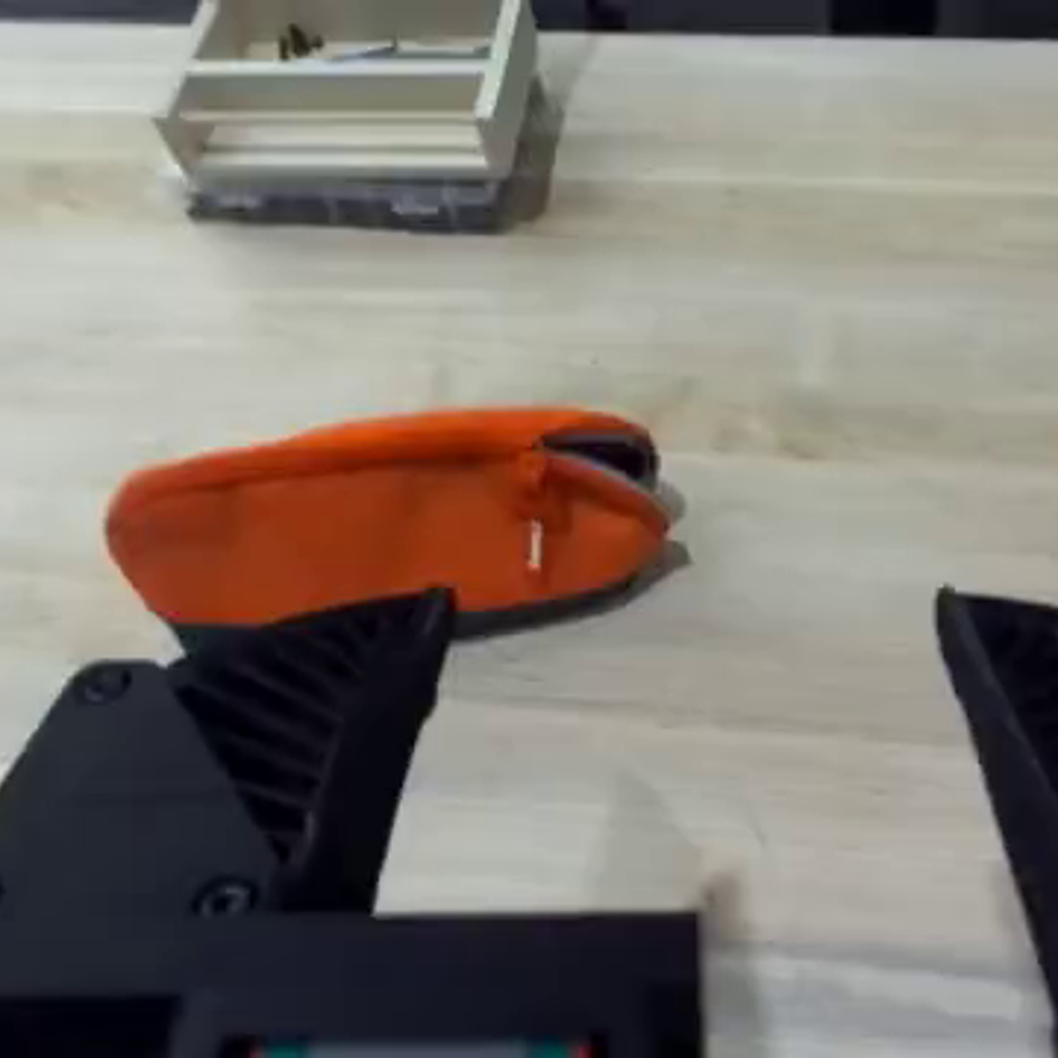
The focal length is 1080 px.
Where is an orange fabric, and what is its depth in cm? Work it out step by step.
Position in the image: (374, 509)
Edges: (107, 532), (649, 500)
Apparent span = sqrt((649 - 107)**2 + (532 - 500)**2) = 543 px
Actual span ~ 22.2 cm
Distance from the camera = focal length * actual span / apparent span = 1080 * 22.2 / 543 = 44.2 cm
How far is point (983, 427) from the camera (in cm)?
52.5
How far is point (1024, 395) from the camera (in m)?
0.532
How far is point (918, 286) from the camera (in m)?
0.571
